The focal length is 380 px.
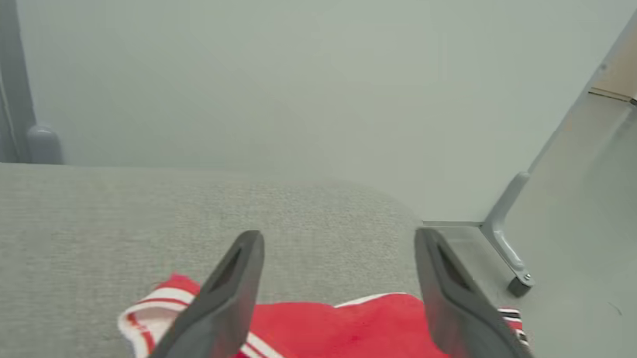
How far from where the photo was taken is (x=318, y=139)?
0.687 metres

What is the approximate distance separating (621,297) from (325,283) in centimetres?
117.6

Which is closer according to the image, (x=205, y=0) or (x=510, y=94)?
(x=205, y=0)

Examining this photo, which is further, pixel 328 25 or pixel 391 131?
pixel 391 131

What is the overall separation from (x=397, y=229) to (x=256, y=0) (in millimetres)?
369

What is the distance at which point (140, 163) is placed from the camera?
2.031 feet

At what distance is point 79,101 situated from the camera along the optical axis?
21.39 inches

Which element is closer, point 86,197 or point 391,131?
point 86,197

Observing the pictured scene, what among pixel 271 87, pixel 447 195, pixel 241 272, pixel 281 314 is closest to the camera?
pixel 241 272

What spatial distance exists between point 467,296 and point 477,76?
70.6cm

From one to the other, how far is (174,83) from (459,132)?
1.750 feet

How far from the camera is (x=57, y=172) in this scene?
0.316 m

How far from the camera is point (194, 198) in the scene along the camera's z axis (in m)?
0.324

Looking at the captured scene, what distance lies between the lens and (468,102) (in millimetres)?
732

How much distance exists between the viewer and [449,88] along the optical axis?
2.299 feet

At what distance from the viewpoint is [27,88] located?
515mm

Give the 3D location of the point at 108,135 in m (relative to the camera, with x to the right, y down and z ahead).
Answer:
(-0.315, -0.065, 0.581)

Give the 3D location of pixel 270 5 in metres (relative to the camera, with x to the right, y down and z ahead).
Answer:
(-0.066, -0.238, 0.542)

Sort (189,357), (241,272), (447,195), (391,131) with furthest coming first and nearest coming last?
1. (447,195)
2. (391,131)
3. (241,272)
4. (189,357)

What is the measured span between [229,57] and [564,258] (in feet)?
3.685

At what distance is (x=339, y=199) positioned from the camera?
396 mm

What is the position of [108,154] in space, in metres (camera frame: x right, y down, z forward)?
(-0.325, -0.037, 0.597)

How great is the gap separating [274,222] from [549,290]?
97.4 cm
